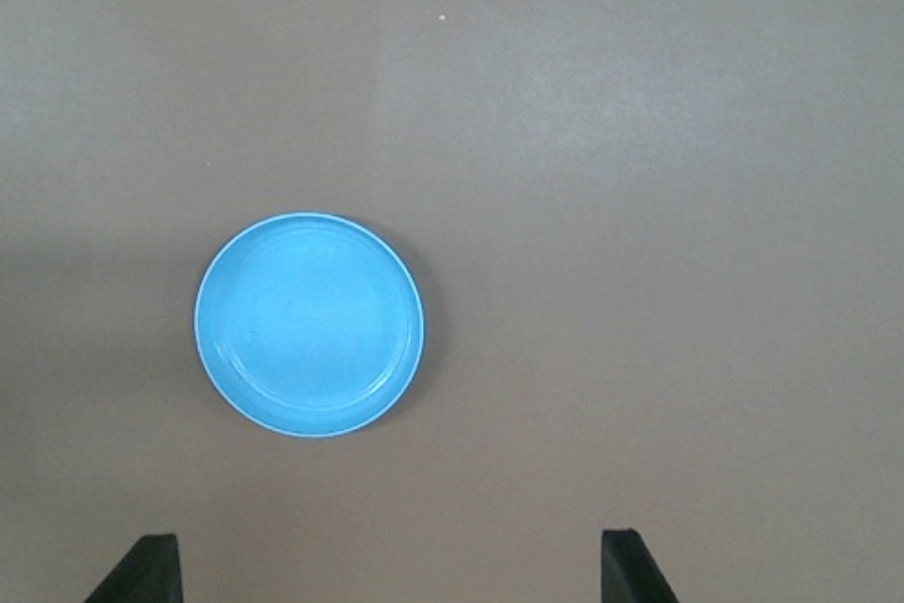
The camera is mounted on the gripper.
I'd like the distance from the camera to the plate. Answer: Approximately 25 in
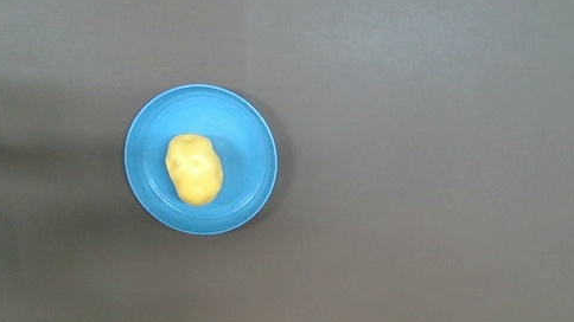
I'd like the distance from the camera to the plate. Answer: Approximately 23 in
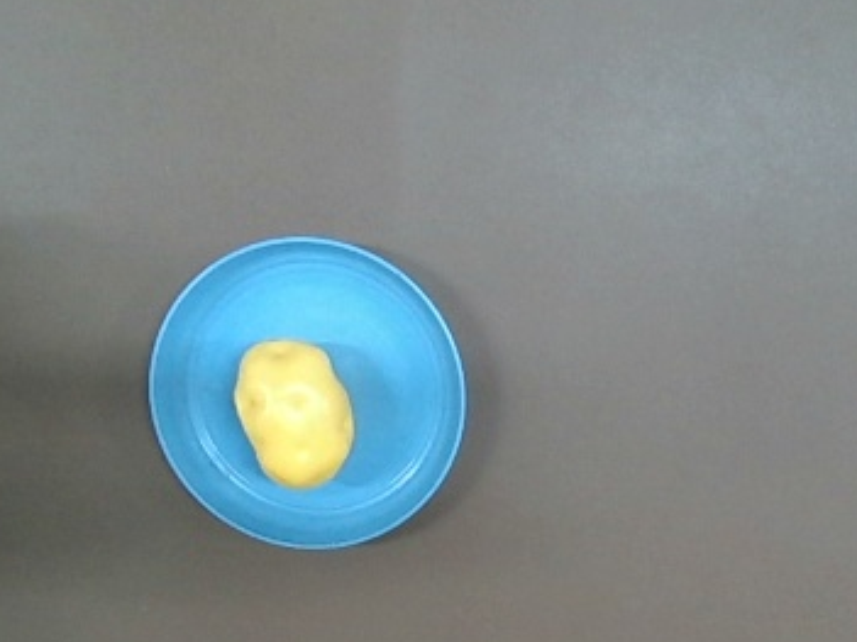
I'd like the distance from the camera to the plate. Answer: Approximately 23 in
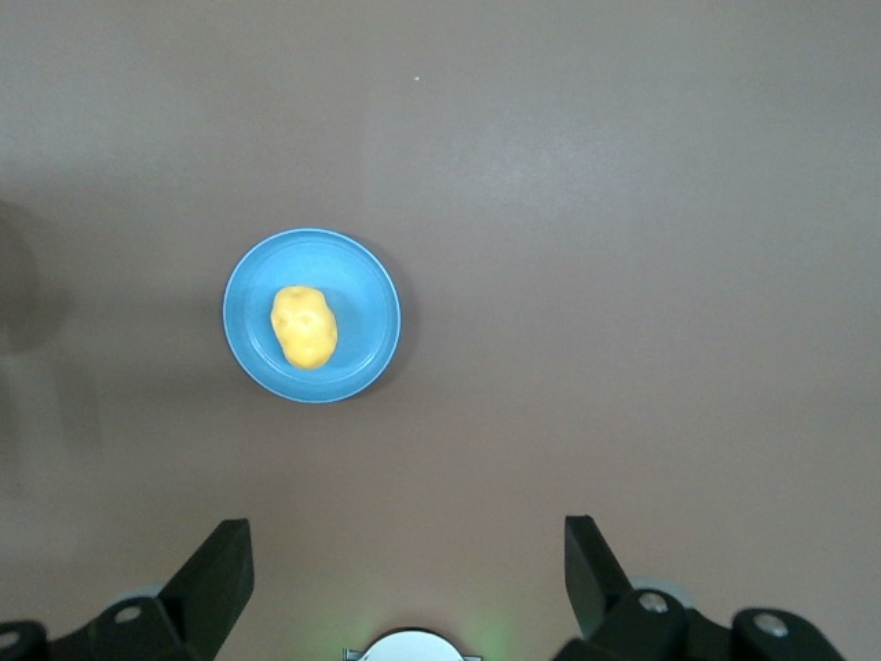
I'd like the distance from the camera to the plate at (325, 260). Answer: Approximately 24 in
